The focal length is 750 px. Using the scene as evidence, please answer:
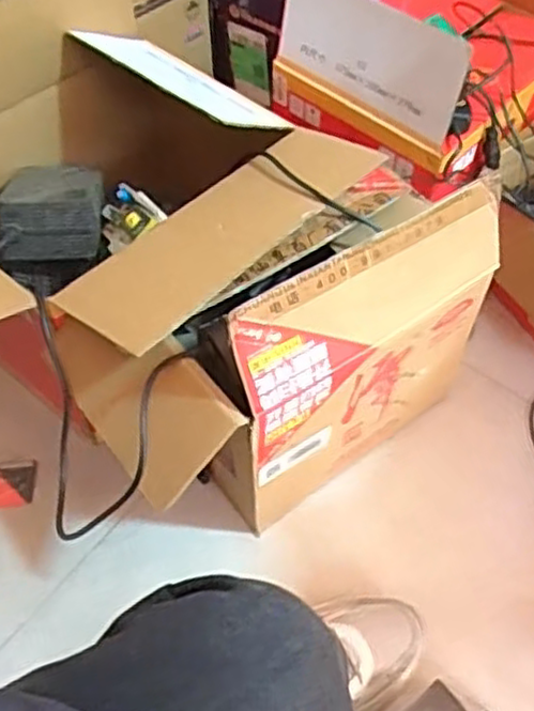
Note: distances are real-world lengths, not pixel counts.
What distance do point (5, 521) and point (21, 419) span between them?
0.404 ft

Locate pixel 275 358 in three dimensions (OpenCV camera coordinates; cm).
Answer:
(0.9, 0.2, 66.1)

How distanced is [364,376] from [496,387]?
1.075 ft

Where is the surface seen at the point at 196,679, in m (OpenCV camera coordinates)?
(-0.027, 0.128, 0.322)

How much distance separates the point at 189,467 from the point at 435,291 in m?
0.281

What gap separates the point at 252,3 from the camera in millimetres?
1039

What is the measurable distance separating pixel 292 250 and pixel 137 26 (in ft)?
1.489

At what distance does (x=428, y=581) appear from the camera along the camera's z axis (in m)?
0.900

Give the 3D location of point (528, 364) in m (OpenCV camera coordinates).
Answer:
(0.368, 0.012, 1.035)

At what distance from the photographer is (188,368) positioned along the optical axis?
713 millimetres

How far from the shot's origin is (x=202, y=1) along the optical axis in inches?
42.19

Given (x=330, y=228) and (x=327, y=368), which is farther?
(x=330, y=228)

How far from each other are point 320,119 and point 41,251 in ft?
1.324

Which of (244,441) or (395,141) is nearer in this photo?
(244,441)

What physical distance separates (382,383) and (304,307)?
19.5 cm

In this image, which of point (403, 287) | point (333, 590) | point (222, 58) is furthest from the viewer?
point (222, 58)

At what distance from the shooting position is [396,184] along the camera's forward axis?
800mm

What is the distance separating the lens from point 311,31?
2.990ft

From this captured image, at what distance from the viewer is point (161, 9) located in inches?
40.11

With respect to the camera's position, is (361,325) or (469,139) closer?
(361,325)

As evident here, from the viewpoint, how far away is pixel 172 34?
106.2 centimetres

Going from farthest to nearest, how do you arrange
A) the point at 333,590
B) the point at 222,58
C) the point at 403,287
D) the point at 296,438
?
the point at 222,58
the point at 333,590
the point at 296,438
the point at 403,287

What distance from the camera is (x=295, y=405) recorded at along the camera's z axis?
70.8 centimetres
